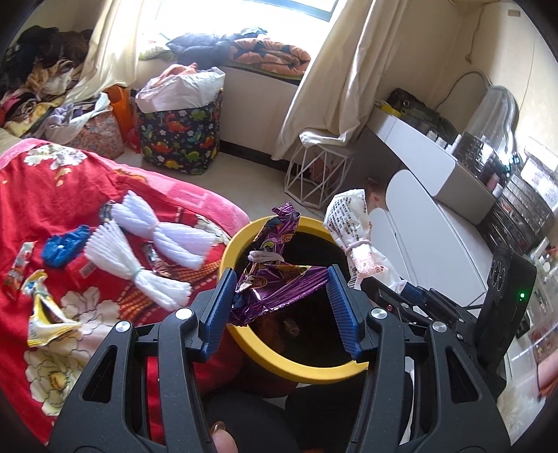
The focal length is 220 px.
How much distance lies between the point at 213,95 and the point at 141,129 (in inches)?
18.73

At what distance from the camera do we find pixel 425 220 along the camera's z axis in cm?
53.2

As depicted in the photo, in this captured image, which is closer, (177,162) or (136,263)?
(136,263)

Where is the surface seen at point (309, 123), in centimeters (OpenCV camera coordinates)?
(18.1, -58.8, 118.5)

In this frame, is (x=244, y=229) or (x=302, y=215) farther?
(x=302, y=215)

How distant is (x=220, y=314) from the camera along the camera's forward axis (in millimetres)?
86

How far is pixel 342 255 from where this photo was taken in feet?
1.245

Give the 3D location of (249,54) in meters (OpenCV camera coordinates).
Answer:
(-0.184, -1.063, 1.053)

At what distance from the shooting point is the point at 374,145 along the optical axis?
49.90 inches

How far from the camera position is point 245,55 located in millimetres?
1059

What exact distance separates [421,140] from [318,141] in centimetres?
57.1

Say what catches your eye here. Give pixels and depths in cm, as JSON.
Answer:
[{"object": "yellow-rimmed bin", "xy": [303, 375], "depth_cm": 17.8}]

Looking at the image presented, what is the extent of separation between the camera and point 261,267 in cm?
11.9

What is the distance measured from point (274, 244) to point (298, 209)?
3.847 feet

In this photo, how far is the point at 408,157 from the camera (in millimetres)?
686

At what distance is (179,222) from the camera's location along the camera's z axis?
0.296m

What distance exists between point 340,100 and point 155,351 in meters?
1.285

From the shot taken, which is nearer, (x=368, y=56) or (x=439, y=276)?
(x=439, y=276)
